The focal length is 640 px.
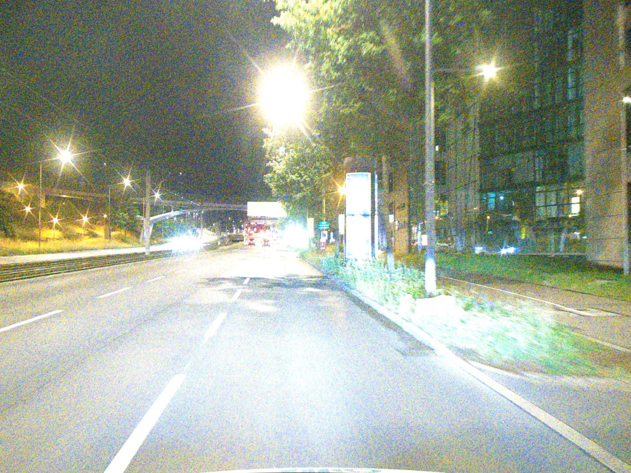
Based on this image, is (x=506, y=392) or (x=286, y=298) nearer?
(x=506, y=392)

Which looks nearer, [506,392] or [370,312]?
[506,392]

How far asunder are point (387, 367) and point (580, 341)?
3065 mm

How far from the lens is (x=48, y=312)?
475 inches

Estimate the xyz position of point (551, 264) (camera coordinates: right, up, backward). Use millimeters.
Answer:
(9004, -1006, -24606)

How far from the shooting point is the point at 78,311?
12.3 meters

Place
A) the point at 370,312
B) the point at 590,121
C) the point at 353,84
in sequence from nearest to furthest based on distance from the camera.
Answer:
1. the point at 370,312
2. the point at 353,84
3. the point at 590,121

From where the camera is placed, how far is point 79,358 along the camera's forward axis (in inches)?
305

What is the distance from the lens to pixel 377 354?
8566 mm

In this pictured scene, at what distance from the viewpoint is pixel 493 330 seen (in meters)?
8.99

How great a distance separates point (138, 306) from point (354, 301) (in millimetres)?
5364

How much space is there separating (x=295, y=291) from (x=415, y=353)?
10.1m

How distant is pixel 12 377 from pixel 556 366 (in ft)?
19.5

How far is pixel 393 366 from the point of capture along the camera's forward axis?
25.0 feet

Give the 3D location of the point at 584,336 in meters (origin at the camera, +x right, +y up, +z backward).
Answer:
(3.76, -1.33, -9.04)

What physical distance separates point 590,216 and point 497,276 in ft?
22.4

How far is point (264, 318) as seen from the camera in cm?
1199

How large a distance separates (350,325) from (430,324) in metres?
1.51

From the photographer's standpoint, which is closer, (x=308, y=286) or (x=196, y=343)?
(x=196, y=343)

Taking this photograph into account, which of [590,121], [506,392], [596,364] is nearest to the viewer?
[506,392]

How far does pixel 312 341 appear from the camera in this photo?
9.37m

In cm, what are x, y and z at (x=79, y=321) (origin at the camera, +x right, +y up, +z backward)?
(-411, -140, -1100)

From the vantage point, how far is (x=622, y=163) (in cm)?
2497
